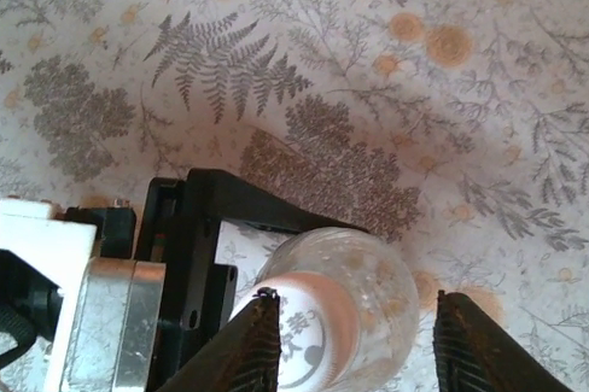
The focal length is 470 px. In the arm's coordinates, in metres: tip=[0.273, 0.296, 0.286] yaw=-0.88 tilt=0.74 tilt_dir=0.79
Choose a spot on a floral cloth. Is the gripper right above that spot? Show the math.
Floral cloth: at (471, 63)
Going straight down, the gripper lands at: (389, 297)
Gap right in the image ≈ 0.075 m
Gap up in the image ≈ 0.188 m
Image right, in the arm's axes = (cos(yaw), sin(yaw)) = (cos(-0.88), sin(-0.88)) = (0.637, -0.771)
Image up, in the arm's axes = (-sin(yaw), cos(yaw)) = (0.771, 0.637)
Move = gap right × image right + gap up × image up = 0.075 × (0.637, -0.771) + 0.188 × (0.771, 0.637) = (0.193, 0.062) m
Goal = tip + move = (0.273, 0.296) + (0.193, 0.062) = (0.466, 0.358) m
Distance to move = √(0.193² + 0.062²) = 0.203 m
Lined up (within 0.02 m)? 0.203 ≥ 0.02, so no
